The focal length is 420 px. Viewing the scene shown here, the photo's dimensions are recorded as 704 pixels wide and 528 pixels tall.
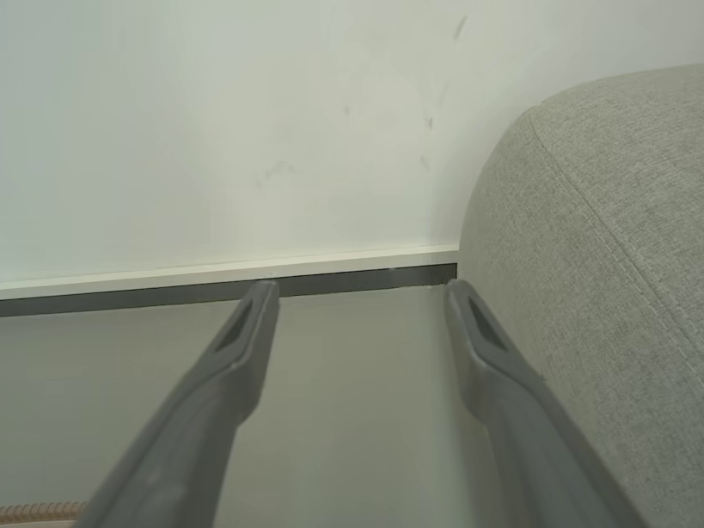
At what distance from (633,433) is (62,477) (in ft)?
1.92

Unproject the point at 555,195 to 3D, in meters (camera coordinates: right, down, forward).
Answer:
(0.115, -0.039, 0.234)

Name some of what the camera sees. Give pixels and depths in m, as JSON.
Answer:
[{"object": "dark baseboard", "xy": [127, 298], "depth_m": 0.664}, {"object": "seat", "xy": [685, 303], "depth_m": 0.148}]

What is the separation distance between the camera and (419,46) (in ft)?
1.36

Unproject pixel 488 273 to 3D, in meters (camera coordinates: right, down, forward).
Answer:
(0.098, 0.006, 0.300)

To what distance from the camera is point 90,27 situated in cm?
42.2

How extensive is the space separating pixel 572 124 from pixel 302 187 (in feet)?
1.08

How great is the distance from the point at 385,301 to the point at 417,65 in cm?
32.1

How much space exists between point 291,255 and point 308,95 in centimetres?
22.0

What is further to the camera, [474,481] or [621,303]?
[474,481]

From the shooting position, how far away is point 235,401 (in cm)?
8.5

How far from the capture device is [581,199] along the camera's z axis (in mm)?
217

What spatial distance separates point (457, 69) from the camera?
42.4cm

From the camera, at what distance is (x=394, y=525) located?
39.5cm

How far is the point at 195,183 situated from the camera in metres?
0.53

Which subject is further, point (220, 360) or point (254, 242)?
point (254, 242)

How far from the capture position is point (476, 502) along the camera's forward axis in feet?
1.29
